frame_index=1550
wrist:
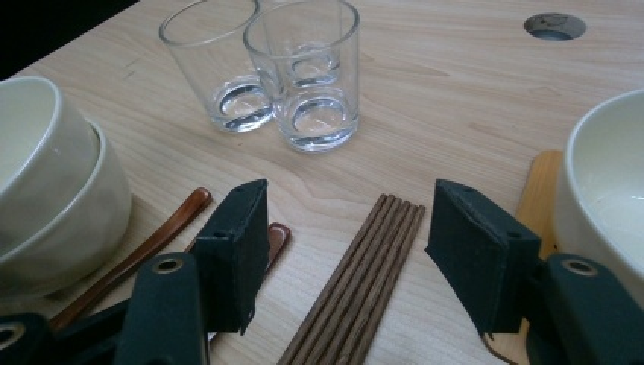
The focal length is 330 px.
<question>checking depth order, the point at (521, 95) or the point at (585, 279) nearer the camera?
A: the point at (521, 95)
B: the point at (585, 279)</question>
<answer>B</answer>
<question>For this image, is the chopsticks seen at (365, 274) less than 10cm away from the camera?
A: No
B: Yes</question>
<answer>A</answer>
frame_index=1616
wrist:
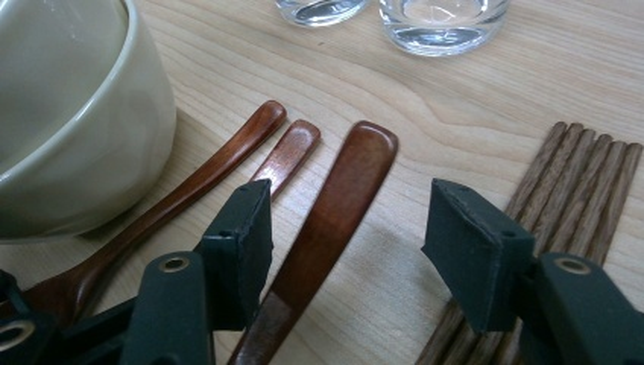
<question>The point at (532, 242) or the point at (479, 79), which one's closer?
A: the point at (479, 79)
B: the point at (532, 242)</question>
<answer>B</answer>
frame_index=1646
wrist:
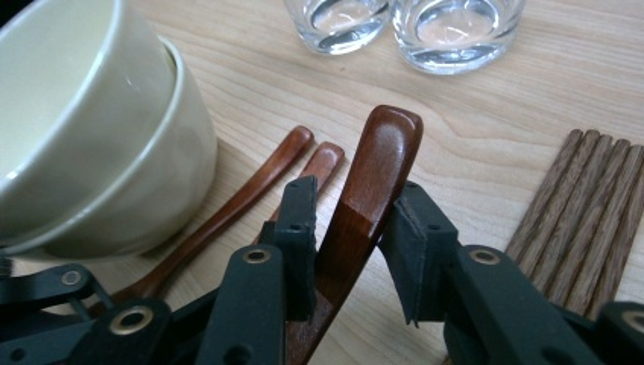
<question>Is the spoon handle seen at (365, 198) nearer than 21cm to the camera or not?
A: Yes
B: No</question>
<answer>A</answer>
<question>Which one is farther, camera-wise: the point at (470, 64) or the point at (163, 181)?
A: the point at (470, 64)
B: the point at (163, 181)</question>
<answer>A</answer>
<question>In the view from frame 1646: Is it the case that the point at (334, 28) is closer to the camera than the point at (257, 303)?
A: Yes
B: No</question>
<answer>B</answer>
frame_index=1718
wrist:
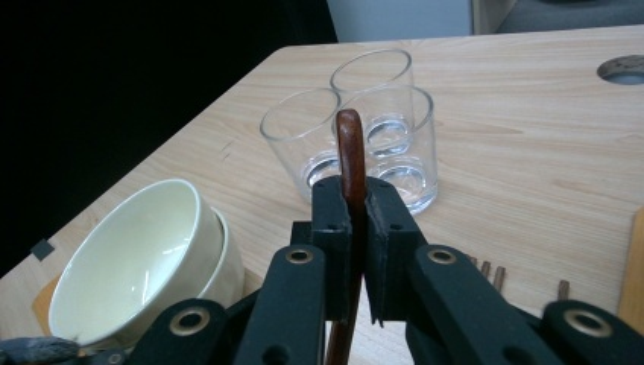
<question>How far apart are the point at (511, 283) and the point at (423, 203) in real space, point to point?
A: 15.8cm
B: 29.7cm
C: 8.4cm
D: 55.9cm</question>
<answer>C</answer>
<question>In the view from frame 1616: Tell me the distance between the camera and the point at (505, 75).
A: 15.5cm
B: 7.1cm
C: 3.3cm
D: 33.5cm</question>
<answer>A</answer>
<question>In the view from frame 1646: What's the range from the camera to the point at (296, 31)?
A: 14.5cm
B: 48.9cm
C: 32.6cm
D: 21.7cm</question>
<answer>D</answer>
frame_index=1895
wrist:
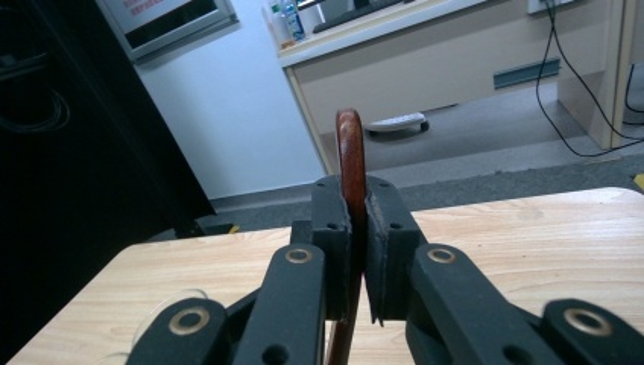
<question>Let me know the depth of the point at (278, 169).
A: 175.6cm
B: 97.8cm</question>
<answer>A</answer>
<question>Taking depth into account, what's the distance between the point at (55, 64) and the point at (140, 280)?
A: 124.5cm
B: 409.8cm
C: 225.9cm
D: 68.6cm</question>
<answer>A</answer>
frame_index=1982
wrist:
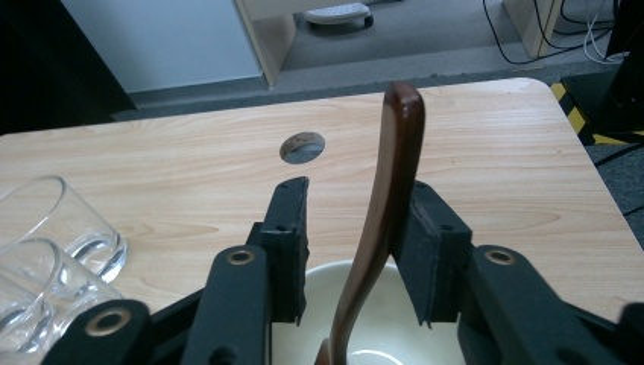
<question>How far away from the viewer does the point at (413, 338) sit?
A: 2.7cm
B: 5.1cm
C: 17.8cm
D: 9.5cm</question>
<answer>C</answer>
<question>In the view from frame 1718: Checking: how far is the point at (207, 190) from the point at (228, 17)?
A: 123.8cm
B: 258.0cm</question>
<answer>A</answer>
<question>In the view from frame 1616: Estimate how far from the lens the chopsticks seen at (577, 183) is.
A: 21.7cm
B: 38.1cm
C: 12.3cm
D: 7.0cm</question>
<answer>C</answer>
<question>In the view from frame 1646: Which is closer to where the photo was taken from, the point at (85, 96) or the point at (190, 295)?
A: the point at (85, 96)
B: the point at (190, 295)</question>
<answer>A</answer>
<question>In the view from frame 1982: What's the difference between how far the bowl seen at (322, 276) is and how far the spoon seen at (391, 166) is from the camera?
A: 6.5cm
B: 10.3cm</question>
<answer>B</answer>
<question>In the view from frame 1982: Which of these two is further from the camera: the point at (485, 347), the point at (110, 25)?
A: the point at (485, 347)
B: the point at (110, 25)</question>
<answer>B</answer>
